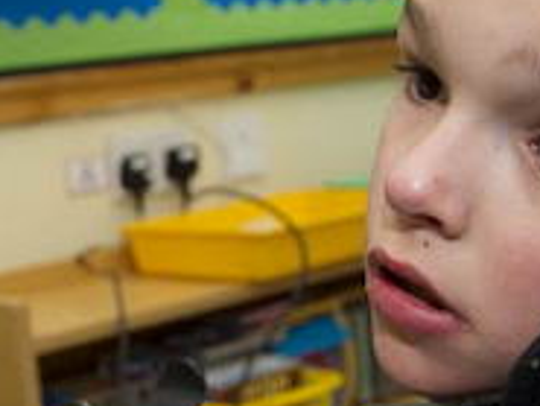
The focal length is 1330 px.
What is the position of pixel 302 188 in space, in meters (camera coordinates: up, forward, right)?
(0.03, 2.41, 0.05)

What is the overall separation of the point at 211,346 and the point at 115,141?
404 mm

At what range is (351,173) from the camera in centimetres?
251

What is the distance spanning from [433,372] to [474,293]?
0.04 m

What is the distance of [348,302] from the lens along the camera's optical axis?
2.10 meters

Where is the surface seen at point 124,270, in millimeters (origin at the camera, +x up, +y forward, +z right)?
(-103, 2026, -224)

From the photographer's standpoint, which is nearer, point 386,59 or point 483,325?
point 483,325

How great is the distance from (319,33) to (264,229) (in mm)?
702

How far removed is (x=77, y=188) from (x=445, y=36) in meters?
1.56

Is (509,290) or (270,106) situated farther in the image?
(270,106)

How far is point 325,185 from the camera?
7.93 ft

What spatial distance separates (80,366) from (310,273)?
1.19 ft

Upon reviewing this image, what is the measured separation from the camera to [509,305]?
533 millimetres

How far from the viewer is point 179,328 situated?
1.95 m

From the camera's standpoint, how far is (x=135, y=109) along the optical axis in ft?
6.99

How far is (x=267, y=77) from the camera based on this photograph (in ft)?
7.65

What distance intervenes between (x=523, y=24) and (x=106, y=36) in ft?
5.31

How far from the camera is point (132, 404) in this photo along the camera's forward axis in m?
0.66

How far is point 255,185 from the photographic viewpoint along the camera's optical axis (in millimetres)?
2330

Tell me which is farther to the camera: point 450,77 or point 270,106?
point 270,106

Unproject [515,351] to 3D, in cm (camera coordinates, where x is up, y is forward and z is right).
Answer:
(-6, 55, 10)
